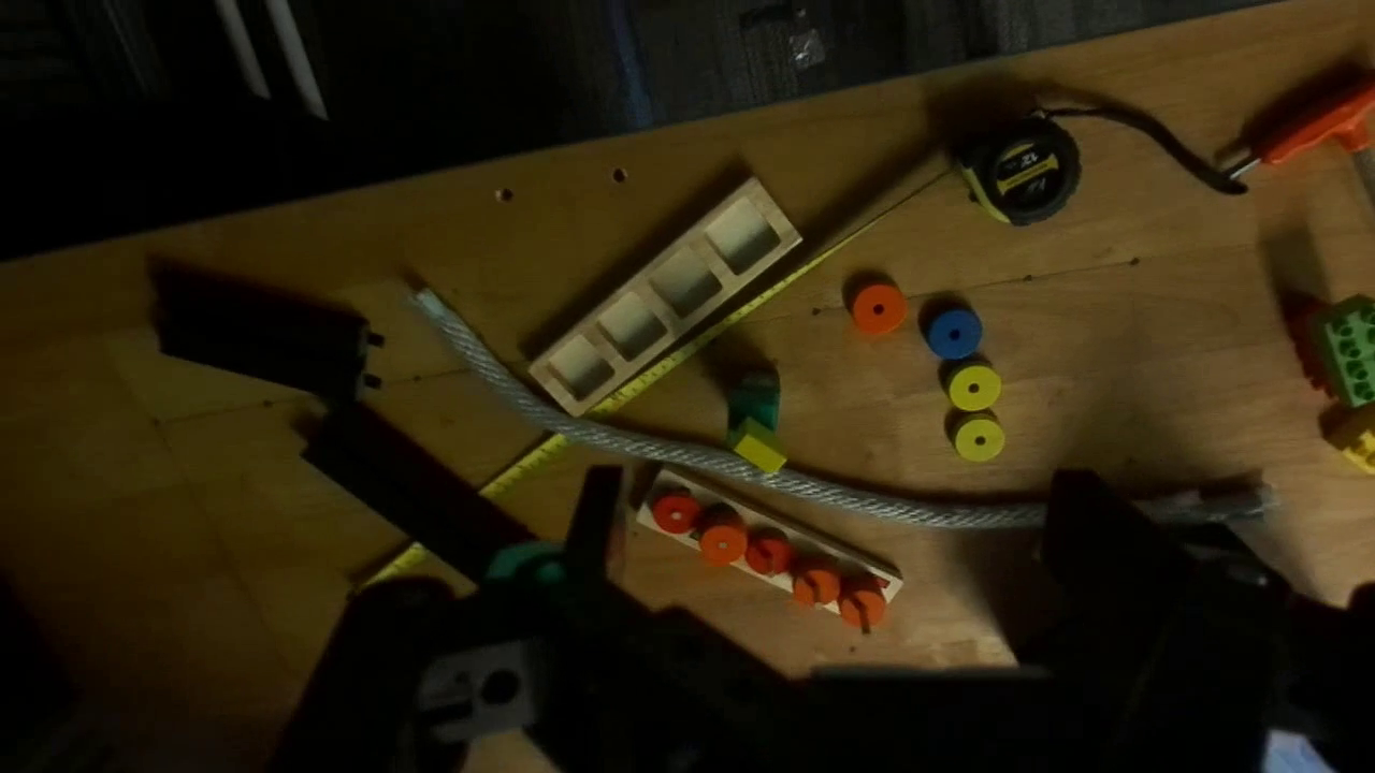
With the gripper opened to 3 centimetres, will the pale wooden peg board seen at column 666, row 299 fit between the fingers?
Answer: no
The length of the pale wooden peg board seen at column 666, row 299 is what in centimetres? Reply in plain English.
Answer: About 21.5 centimetres.
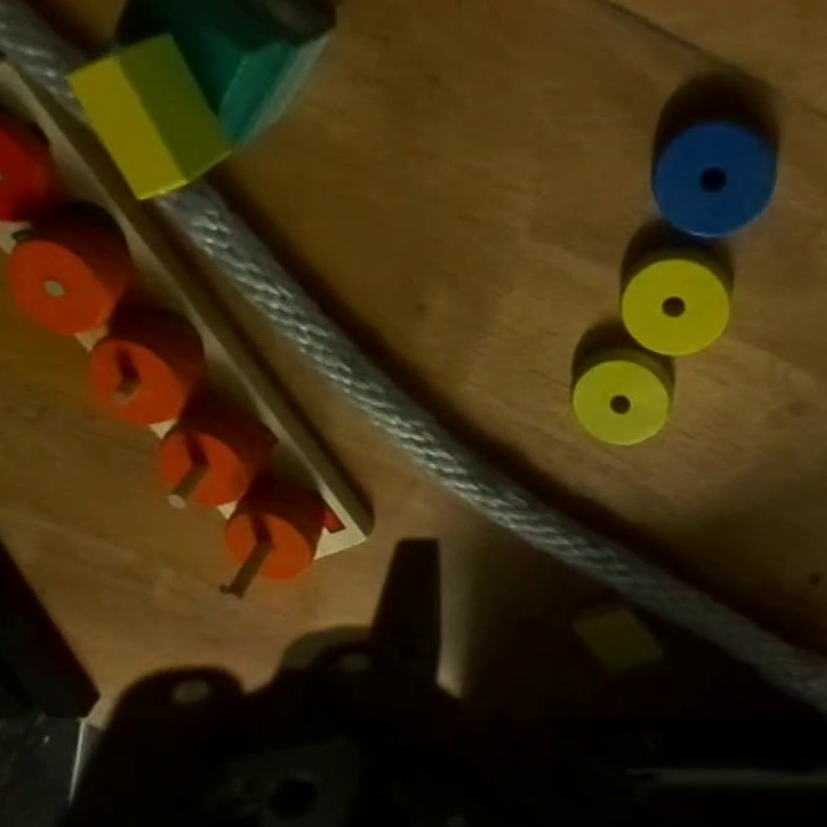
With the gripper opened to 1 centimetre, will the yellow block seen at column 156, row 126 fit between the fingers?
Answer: no
